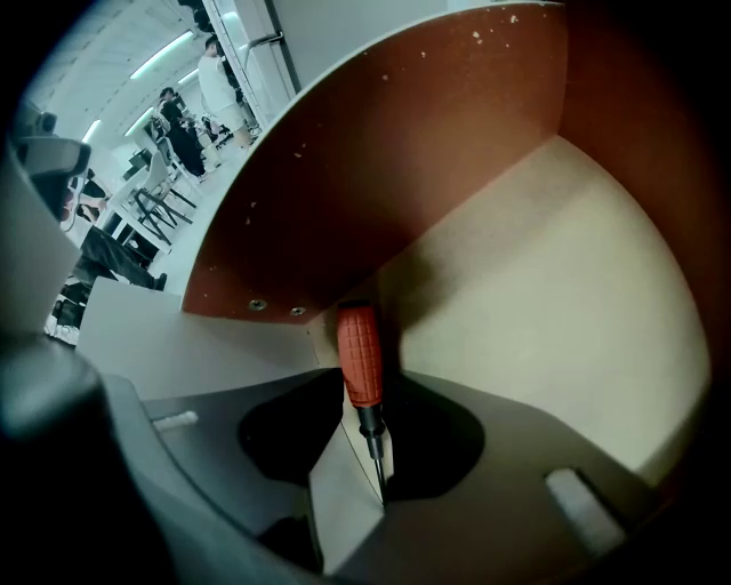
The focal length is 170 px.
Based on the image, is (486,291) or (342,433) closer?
(486,291)

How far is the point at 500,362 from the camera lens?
79 millimetres

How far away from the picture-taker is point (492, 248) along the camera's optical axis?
0.271 ft

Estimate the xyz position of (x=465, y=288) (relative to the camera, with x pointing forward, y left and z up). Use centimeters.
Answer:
(9.1, -5.6, -0.1)

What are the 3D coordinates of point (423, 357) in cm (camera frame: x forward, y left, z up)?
(10.2, -3.5, -4.4)

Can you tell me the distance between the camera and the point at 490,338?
83 millimetres

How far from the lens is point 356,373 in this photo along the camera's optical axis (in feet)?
0.304

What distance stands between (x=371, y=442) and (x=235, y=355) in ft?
0.356

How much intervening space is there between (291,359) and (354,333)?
0.067m

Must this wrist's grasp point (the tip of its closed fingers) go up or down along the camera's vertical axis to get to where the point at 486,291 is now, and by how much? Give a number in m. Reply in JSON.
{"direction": "up", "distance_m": 0.051}

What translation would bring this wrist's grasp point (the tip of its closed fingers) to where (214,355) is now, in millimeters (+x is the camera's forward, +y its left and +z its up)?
(-24, 89, 10)

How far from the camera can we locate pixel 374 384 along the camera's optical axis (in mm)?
93

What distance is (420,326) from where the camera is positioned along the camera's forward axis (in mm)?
104

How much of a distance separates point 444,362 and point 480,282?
5.2 cm

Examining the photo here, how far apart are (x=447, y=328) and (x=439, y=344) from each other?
0.036ft

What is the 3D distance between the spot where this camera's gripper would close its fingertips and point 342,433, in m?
0.070

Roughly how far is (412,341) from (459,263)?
0.182 feet

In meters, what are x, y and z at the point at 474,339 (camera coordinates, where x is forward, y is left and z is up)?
(0.087, -0.061, -0.030)

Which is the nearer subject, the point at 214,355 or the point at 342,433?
the point at 214,355

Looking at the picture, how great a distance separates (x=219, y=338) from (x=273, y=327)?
0.041 meters

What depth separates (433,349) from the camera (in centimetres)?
9.9

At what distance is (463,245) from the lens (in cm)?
9.1

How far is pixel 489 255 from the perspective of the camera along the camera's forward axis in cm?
8.4
